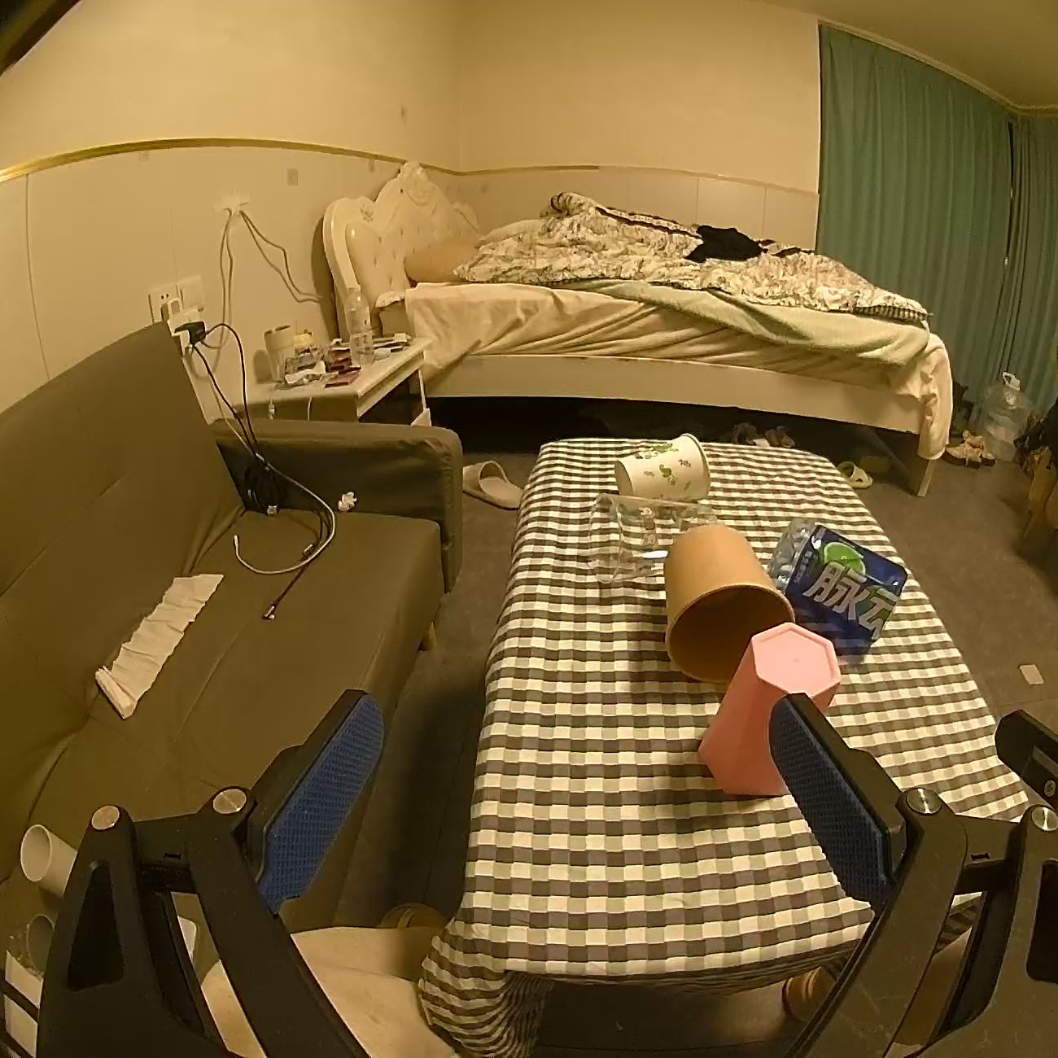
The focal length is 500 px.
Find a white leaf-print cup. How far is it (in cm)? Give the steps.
Position in the image: (665, 469)
Edge pixels: (615, 468), (708, 468)
Span in the image = 708 - 615 = 93 px
Physical span ≈ 9.3 cm
Distance from the camera = focal length × physical span / span in the image = 500 × 9.3 / 93 = 50.0 cm
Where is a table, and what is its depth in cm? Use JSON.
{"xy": [594, 815], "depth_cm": 26.0}
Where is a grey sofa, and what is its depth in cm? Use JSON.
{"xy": [146, 587], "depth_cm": 63.1}
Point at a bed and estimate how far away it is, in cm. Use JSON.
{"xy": [659, 326], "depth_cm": 137.6}
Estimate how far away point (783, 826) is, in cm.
24.7
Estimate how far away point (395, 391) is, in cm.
136.6
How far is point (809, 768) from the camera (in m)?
0.086
